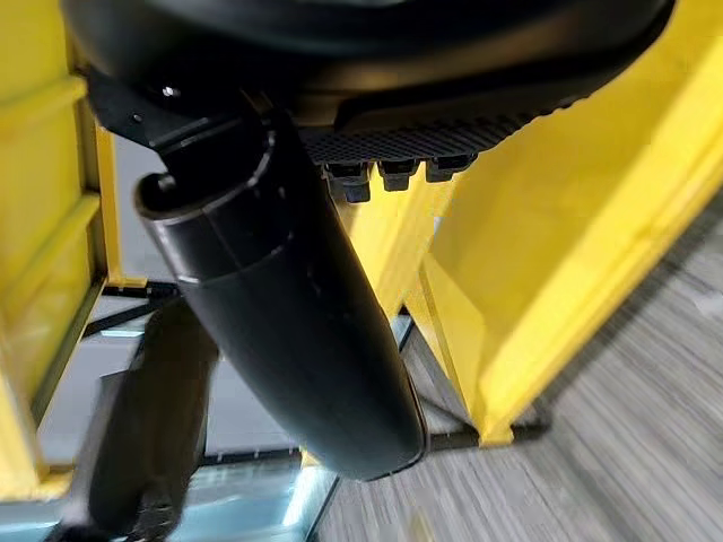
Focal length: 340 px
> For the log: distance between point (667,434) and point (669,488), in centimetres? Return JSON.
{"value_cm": 9.8}
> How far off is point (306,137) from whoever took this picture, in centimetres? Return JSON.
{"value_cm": 7.0}
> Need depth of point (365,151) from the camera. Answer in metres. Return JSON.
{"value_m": 0.079}
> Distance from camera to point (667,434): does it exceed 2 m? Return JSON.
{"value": false}
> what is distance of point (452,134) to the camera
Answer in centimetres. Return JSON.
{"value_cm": 7.1}
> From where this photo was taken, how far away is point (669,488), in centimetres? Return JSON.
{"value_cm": 62.7}
